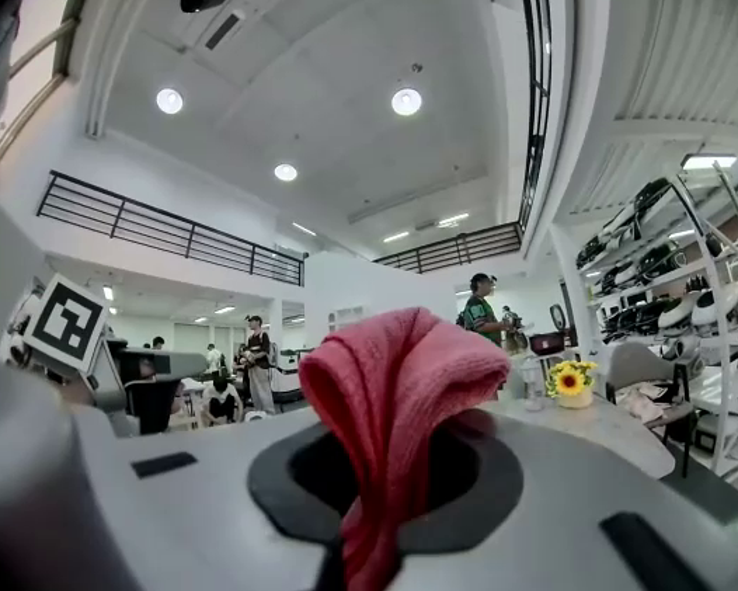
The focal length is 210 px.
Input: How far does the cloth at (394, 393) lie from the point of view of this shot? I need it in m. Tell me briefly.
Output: 0.07 meters.
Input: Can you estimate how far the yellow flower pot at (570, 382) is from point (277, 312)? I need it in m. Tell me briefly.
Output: Around 5.32 meters.
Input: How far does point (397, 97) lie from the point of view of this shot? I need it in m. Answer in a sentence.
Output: It's roughly 2.78 meters from the lens.
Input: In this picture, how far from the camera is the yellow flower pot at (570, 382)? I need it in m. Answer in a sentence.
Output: I'd say 0.49 meters.
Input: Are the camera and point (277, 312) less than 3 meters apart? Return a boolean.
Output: false
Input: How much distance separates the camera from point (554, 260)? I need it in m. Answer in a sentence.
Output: The camera is 3.86 meters from point (554, 260).
